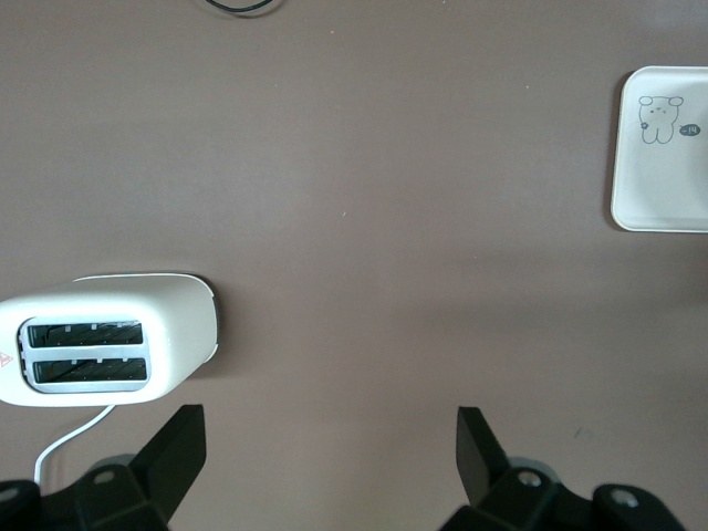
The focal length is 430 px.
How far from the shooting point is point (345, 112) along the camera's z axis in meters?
0.59

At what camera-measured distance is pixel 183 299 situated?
21.14 inches

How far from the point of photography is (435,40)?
0.58 m

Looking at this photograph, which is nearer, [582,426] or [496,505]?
[496,505]

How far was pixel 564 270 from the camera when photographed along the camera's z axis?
615mm

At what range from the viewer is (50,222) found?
608 millimetres

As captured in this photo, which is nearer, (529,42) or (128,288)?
(128,288)

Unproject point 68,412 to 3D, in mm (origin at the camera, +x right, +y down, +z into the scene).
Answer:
(-437, 214, 642)

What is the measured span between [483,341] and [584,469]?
0.850 feet

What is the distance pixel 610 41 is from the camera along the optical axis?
578 mm

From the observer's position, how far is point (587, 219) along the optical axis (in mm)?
606

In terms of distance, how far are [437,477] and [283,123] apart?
56.9 centimetres

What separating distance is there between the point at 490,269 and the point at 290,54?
40.8cm

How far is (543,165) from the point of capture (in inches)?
23.52

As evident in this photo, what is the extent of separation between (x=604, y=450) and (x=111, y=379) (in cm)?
69.4

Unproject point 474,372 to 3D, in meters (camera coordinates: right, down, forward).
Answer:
(0.172, 0.151, 0.633)

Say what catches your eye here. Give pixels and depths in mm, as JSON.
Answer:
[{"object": "tray", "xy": [664, 166], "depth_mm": 595}]

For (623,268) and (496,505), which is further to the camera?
(623,268)
